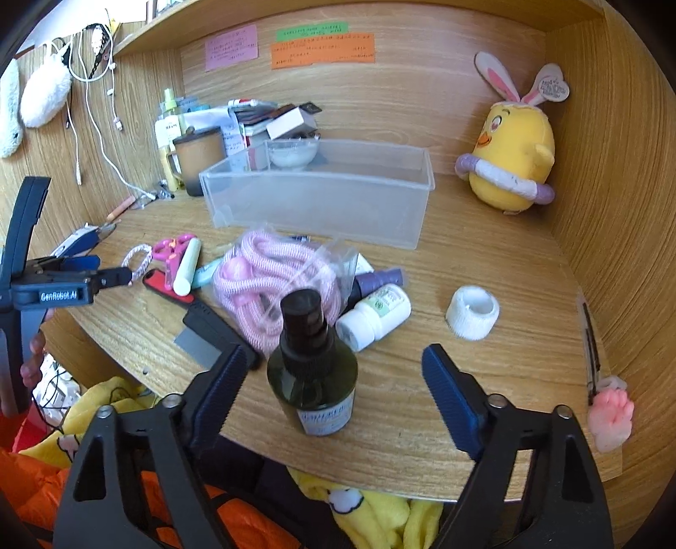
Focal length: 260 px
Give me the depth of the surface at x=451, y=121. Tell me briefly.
I'd estimate 14.7 inches.
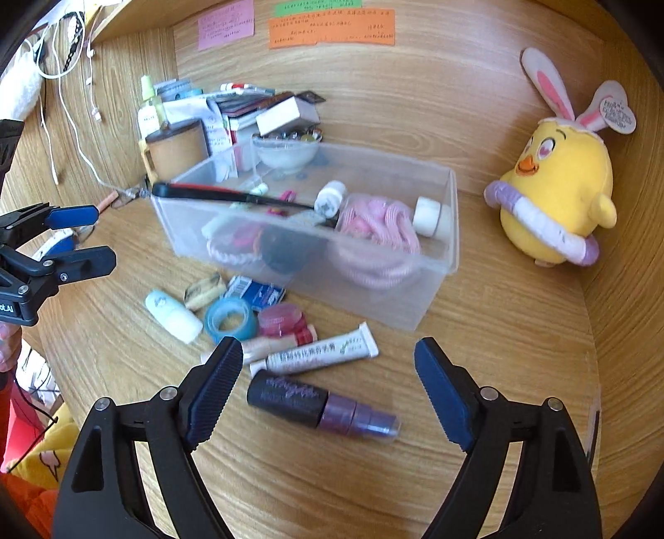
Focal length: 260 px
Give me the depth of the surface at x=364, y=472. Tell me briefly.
I'd estimate 4.5 inches.
